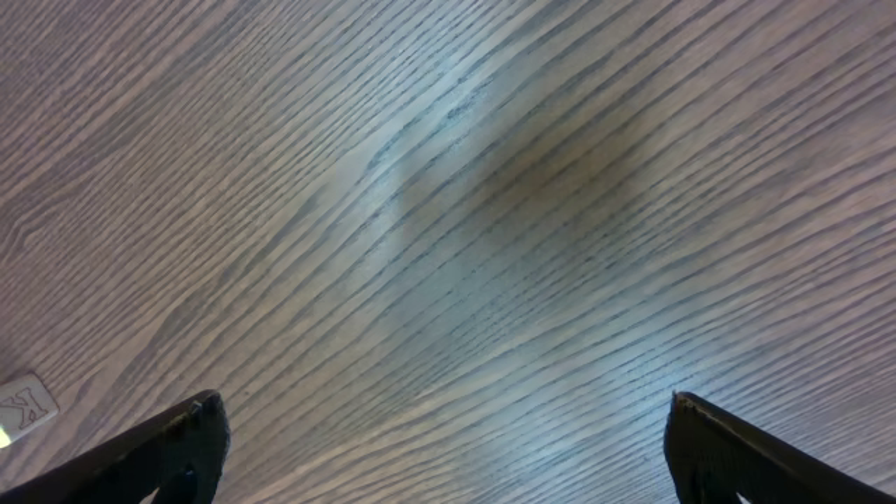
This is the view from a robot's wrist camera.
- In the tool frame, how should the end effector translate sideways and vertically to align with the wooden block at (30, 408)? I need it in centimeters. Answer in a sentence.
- In the gripper's own frame, pointing the fingers straight at the wooden block at (30, 408) calls for a shift of 25.0 cm to the left and 12.8 cm down.
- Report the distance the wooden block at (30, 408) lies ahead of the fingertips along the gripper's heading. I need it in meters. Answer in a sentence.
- The wooden block at (30, 408) lies ahead of the gripper tips, along the gripper axis, by 0.134 m.
